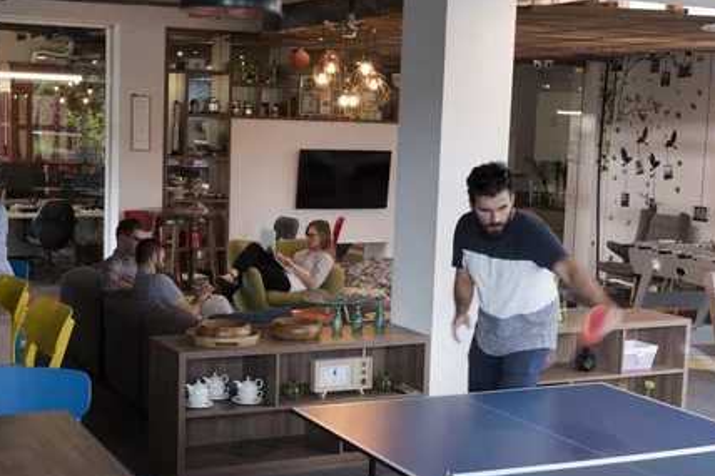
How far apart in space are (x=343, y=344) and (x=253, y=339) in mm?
554

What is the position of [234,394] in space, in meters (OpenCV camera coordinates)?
(-0.70, 0.90, 6.31)

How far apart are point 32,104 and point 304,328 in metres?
7.87

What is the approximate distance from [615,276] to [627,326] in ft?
21.1

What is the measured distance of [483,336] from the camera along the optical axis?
16.6ft

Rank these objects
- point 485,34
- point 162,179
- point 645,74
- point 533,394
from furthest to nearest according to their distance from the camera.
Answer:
point 645,74, point 162,179, point 485,34, point 533,394

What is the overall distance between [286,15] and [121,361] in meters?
5.16

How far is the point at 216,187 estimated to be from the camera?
1351 cm

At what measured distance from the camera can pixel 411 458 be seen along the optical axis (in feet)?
11.8

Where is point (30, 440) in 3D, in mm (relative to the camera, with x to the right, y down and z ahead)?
(-972, 601, 3267)

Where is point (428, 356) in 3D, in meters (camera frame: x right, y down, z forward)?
(0.42, 0.69, 6.49)

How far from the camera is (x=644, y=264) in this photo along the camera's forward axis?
11.3m

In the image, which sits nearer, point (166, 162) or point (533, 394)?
point (533, 394)

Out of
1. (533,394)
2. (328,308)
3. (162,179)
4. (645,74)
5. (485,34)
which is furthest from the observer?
(645,74)

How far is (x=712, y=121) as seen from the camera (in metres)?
14.1

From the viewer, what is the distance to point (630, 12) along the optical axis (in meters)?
9.38

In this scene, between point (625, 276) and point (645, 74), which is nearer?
point (625, 276)

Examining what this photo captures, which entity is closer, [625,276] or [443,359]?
[443,359]

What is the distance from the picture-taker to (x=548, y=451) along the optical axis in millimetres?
3740

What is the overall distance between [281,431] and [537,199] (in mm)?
11153

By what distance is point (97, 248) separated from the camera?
12836 millimetres

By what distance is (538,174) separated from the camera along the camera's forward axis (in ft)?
56.1

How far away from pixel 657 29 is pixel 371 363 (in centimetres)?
586
